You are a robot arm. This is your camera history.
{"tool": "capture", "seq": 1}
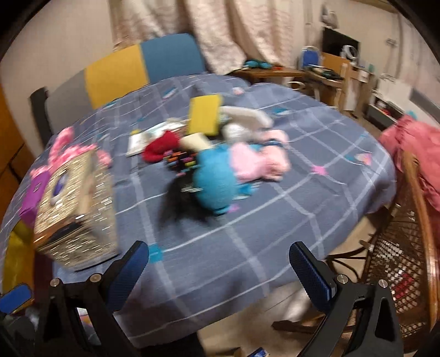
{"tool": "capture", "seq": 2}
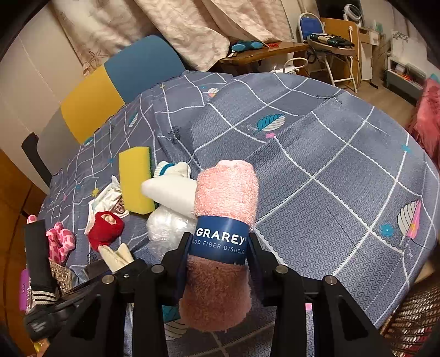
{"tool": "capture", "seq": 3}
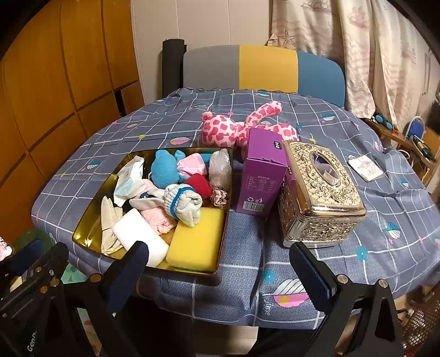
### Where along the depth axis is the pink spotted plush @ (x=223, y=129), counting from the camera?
14.0 in.

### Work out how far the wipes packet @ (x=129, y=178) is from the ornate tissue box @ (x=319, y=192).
12.4 in.

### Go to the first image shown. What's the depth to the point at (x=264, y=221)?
8.9 in.

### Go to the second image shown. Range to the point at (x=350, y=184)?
6.8 in.

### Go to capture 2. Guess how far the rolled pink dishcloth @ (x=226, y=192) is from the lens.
4.2 in.

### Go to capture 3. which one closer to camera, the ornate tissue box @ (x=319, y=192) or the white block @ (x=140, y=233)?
The ornate tissue box.

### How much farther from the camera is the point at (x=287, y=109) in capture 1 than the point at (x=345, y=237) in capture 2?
13.1 in.

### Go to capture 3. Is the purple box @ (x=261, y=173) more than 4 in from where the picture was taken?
Yes.

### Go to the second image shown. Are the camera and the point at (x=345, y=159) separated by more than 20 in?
No.

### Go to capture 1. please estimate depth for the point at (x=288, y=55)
40.8 in.

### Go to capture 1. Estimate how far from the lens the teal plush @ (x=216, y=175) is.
8.2 in.

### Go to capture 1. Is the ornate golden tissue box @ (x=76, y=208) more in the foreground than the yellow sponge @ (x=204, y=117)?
Yes.

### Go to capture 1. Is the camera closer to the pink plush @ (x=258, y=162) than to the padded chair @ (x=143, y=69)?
Yes.

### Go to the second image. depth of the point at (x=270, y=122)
11.5 in.

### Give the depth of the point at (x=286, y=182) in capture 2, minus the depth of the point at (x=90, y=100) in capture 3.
-18.9 in.

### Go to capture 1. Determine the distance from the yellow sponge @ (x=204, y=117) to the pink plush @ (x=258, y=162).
7.5 in.

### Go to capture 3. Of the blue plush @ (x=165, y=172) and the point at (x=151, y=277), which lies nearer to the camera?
The point at (x=151, y=277).

